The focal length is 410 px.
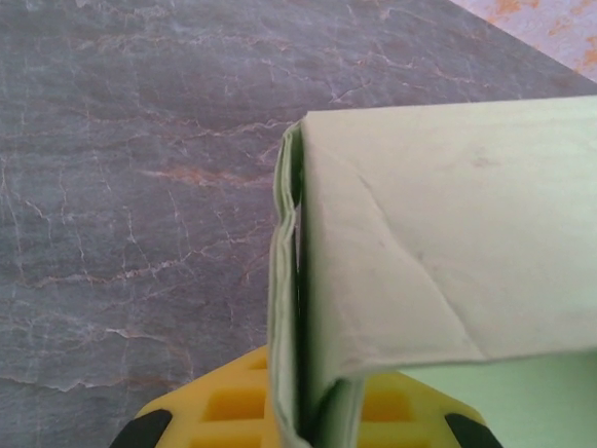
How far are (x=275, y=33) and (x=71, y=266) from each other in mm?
210

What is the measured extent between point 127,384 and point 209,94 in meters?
0.164

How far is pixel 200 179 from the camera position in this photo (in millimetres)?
215

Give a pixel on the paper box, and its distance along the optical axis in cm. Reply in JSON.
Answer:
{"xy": [461, 238], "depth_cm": 6.7}

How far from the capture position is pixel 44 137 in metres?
0.190

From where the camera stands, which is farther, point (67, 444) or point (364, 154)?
point (67, 444)

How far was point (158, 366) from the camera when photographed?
17.1 cm

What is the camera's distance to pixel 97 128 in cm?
20.3

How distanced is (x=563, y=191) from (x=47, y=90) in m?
0.224

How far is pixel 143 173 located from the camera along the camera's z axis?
0.668 feet

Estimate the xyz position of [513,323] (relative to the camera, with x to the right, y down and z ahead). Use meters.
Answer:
(0.032, 0.015, 0.060)

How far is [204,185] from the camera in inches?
8.47

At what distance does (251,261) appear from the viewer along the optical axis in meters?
0.208

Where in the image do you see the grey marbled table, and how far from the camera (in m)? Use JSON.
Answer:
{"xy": [112, 177], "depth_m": 0.196}

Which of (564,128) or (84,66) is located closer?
(564,128)

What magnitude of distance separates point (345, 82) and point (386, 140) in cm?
23.7

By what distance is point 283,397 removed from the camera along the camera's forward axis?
62mm

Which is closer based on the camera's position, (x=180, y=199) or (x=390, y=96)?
(x=180, y=199)

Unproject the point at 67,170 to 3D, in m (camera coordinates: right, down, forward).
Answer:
(-0.108, -0.025, 0.188)
